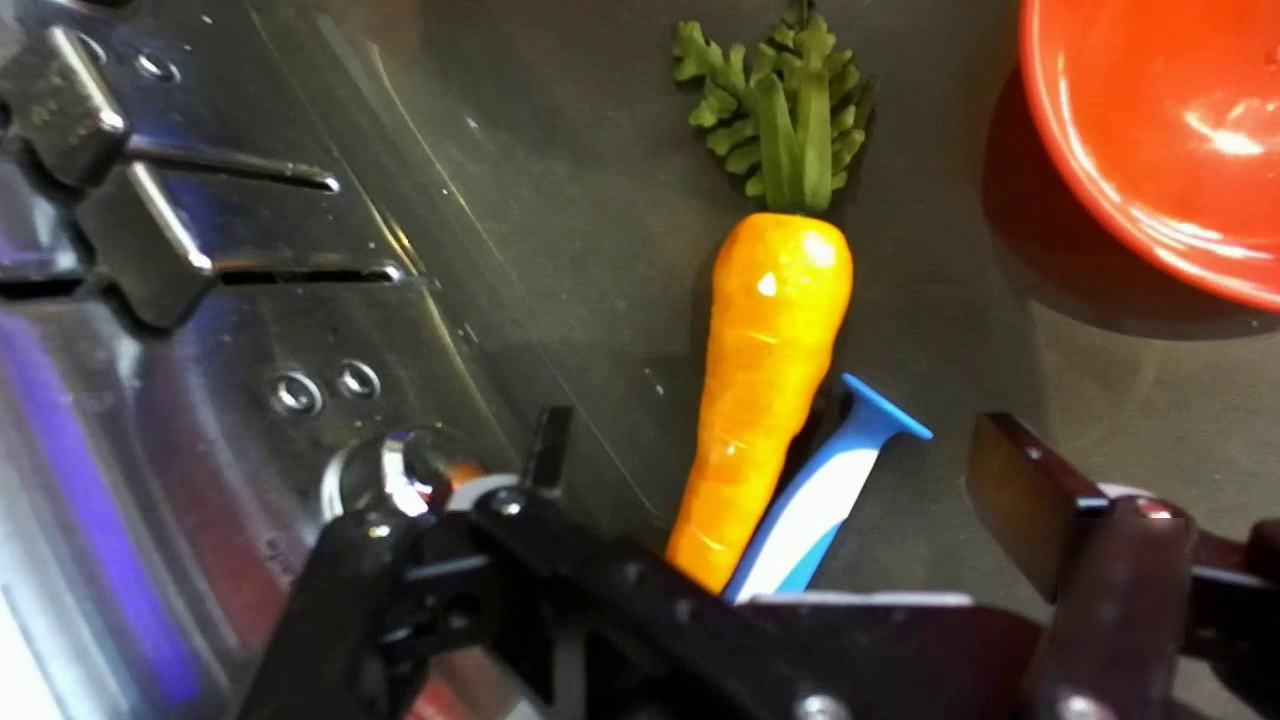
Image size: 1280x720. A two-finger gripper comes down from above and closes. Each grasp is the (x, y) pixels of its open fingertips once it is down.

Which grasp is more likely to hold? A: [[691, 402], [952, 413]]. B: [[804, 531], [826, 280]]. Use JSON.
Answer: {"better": "A", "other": "too_narrow"}

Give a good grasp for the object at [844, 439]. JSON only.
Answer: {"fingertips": [[679, 382], [968, 436]]}

